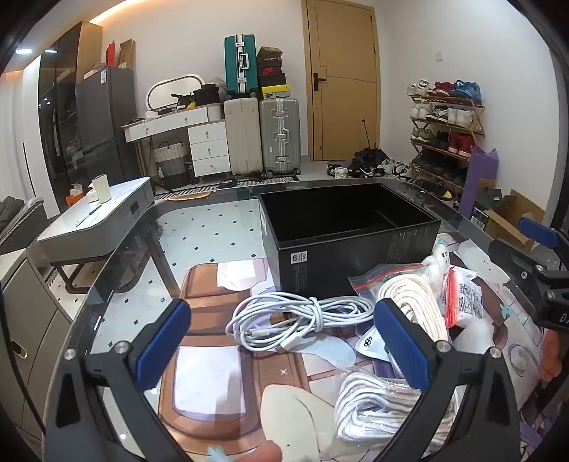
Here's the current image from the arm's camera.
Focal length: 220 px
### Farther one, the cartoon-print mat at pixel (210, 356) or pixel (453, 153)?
Pixel (453, 153).

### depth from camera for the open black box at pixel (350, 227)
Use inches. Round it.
~12 in.

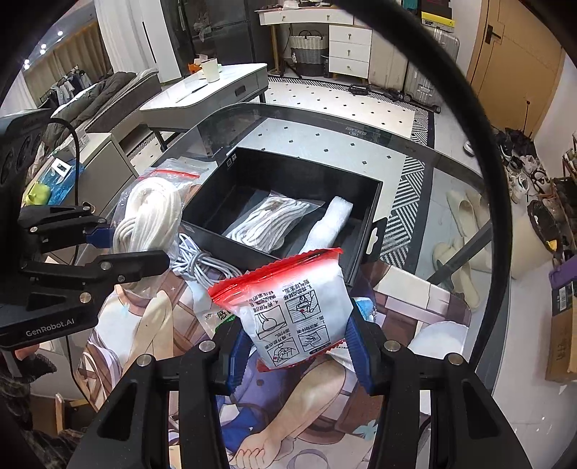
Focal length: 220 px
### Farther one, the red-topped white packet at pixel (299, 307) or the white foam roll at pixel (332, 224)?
The white foam roll.

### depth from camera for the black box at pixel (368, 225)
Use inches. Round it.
~7 in.

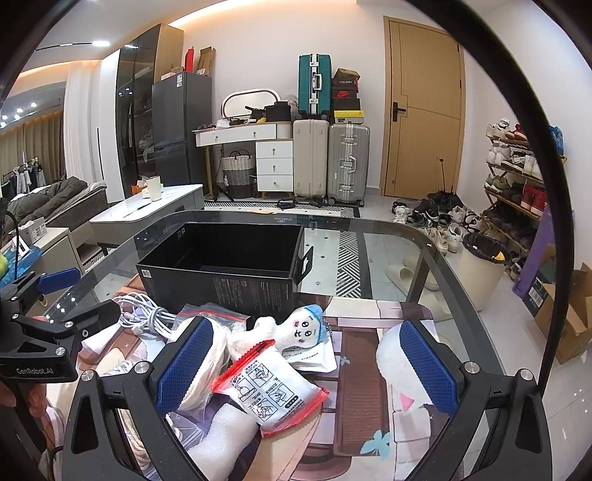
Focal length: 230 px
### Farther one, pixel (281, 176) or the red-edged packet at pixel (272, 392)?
Pixel (281, 176).

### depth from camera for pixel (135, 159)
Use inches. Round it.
~79 in.

